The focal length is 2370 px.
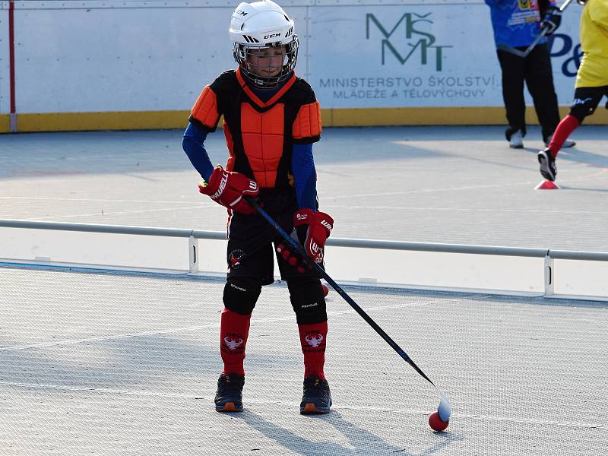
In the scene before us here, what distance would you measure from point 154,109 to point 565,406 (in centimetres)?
2497

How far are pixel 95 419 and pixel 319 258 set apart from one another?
38.9 inches

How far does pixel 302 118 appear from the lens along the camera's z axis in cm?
810

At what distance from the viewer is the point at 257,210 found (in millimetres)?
8109

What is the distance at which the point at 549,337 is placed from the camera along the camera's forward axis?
398 inches

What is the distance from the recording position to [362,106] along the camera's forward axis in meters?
33.0

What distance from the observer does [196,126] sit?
8219mm

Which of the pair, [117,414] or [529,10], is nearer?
[117,414]

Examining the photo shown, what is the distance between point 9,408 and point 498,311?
3584mm

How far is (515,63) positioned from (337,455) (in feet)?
61.8

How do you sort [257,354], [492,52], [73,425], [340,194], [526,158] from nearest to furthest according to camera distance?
[73,425]
[257,354]
[340,194]
[526,158]
[492,52]

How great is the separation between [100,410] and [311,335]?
823mm

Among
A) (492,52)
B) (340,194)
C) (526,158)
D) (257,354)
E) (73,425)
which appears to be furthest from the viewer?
(492,52)

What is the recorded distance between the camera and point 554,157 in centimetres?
1970

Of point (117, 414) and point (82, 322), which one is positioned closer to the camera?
point (117, 414)

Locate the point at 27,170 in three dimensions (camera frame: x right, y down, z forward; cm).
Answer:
(-279, -58, 2392)

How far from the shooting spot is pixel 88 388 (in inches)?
336

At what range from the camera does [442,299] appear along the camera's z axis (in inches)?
458

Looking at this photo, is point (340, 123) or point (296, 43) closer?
point (296, 43)

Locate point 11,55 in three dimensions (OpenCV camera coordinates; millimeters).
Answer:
(-3941, -2326, 31906)

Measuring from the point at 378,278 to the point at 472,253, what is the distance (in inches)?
27.7

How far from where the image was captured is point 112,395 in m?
8.36

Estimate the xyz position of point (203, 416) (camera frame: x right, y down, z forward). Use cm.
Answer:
(-34, 63, 790)
